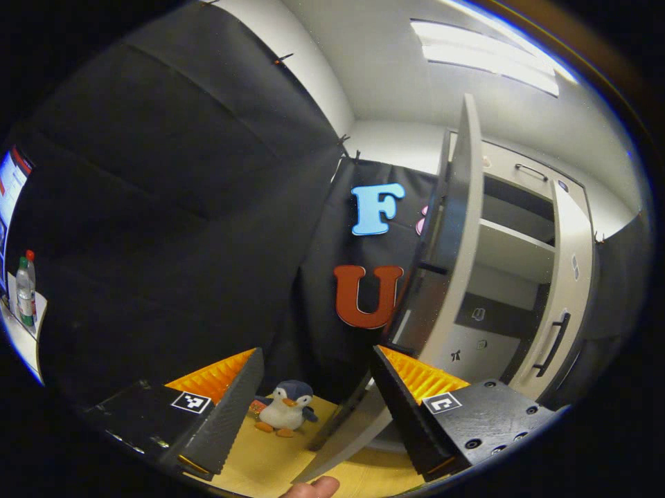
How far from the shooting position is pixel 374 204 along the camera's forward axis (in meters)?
1.112

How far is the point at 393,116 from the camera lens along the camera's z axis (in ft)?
6.219

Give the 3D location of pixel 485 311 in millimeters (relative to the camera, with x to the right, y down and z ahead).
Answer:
(479, 218, 553)

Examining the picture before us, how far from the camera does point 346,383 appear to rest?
0.885 metres

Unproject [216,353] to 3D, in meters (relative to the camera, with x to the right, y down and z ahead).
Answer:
(-0.457, 0.471, 0.709)

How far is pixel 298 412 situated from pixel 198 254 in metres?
0.617

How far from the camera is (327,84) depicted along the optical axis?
1484mm

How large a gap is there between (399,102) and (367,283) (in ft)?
6.509

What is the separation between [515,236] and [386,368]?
470mm

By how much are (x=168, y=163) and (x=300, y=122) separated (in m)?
0.632

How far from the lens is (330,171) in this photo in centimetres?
116.6

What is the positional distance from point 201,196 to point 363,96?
2.054 m

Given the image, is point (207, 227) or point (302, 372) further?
point (302, 372)

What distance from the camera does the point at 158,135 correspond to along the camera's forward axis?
0.381m

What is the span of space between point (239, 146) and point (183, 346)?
0.809 meters

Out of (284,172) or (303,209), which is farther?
(303,209)

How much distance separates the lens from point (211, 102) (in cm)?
46.7

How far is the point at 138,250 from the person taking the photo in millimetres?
437

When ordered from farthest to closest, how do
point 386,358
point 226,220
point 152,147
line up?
point 226,220, point 152,147, point 386,358

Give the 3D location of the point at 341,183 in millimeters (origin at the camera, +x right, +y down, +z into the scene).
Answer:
(53, -415, 1205)

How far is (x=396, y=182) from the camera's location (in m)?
1.166

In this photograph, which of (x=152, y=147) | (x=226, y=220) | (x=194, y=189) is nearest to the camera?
(x=152, y=147)

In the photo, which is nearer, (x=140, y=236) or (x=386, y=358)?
(x=386, y=358)
